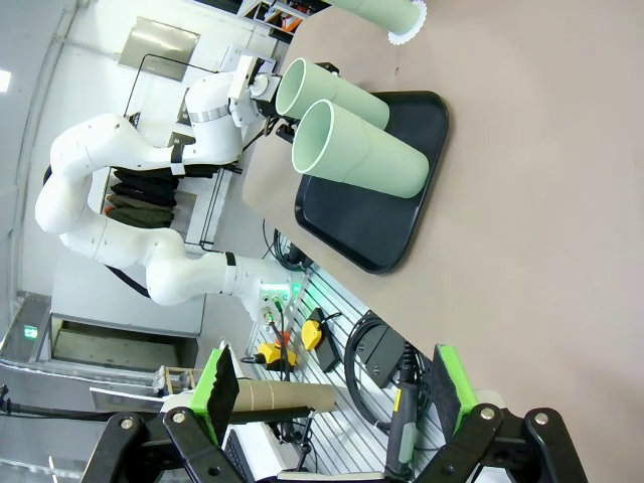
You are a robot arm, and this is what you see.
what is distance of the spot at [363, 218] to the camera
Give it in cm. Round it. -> 53 centimeters
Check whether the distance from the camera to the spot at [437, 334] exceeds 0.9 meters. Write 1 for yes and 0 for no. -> 0
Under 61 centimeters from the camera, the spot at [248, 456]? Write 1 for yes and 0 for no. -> 0
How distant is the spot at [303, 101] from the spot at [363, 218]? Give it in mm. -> 191 millimeters
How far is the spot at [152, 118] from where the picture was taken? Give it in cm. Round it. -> 287 centimeters
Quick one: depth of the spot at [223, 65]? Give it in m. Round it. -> 2.89 meters
